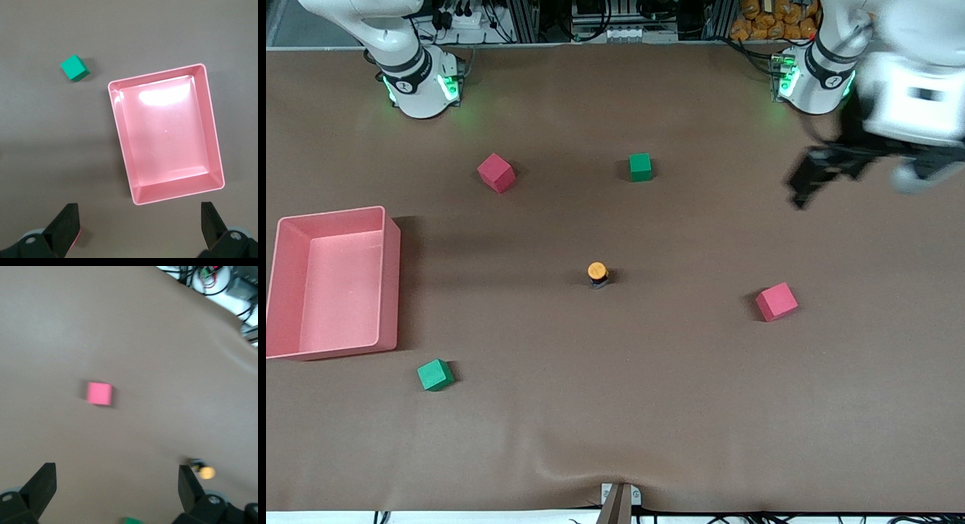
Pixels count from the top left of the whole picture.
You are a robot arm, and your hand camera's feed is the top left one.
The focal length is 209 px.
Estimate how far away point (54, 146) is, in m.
0.622
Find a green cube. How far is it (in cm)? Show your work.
Location: (75, 67)
Endpoints: (66, 74), (84, 62)
Span in the image = sqrt((84 - 66)**2 + (74 - 62)**2) = 22 px
Real span ~ 5.7 cm
Distance = focal length * real span / span in the image = 209 * 5.7 / 22 = 54.1 cm
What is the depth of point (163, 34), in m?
0.583
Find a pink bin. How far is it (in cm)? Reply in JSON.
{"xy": [166, 135], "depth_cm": 61.8}
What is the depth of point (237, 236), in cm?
10.2
